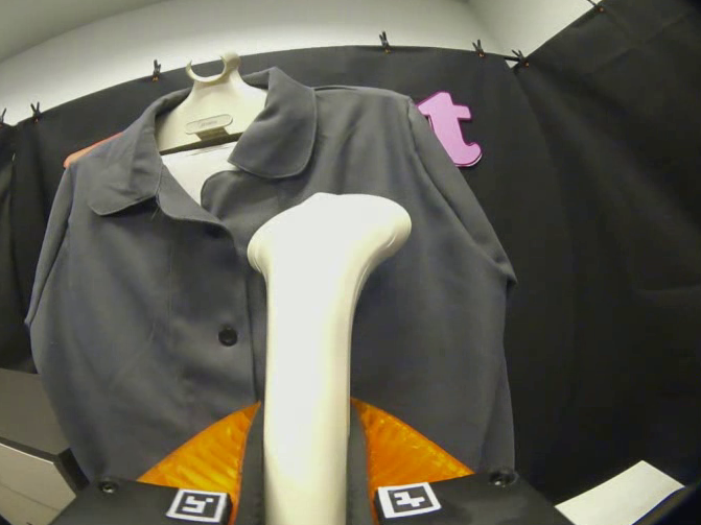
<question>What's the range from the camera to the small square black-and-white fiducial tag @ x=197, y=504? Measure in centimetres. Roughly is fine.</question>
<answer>5 cm</answer>
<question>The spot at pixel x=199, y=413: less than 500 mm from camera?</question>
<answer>Yes</answer>
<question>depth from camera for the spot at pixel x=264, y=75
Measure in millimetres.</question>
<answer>306 mm</answer>
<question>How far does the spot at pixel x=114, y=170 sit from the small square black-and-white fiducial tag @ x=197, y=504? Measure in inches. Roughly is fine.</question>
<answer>13 in</answer>
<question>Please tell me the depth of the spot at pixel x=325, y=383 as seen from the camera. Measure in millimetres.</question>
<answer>106 mm</answer>
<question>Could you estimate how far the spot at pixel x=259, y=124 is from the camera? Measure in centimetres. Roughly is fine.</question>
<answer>27 cm</answer>
